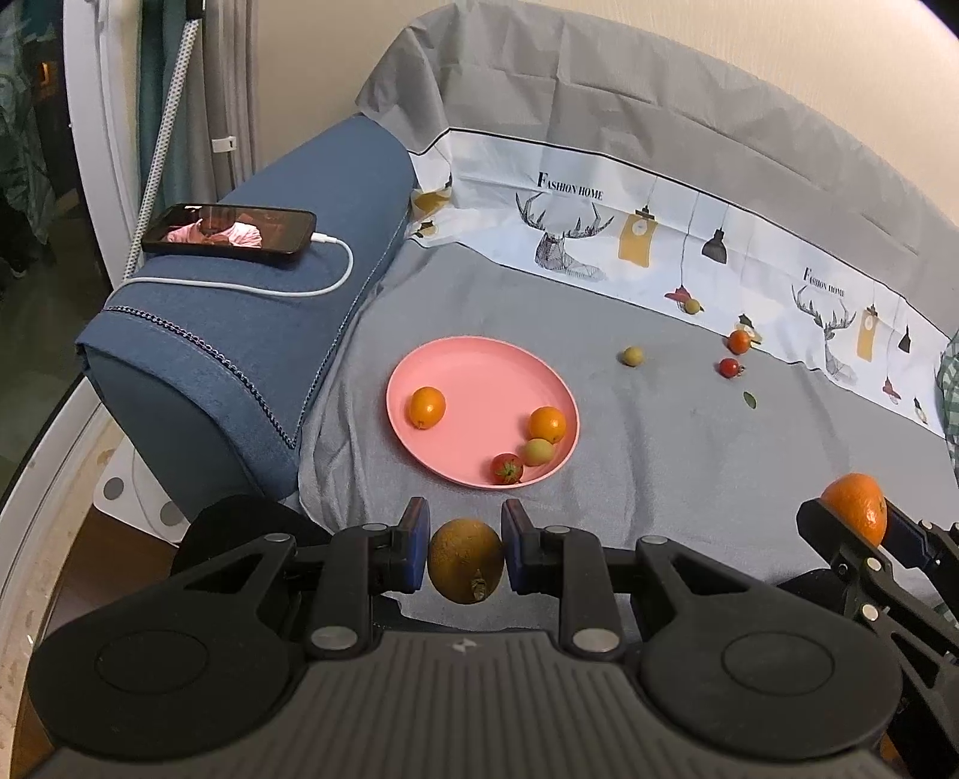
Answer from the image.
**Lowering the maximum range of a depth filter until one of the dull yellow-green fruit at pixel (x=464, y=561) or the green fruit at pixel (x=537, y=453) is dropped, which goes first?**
the green fruit

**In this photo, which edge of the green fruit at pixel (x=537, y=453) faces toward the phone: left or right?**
left

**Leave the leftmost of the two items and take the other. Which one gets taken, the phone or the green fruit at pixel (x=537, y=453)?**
the green fruit

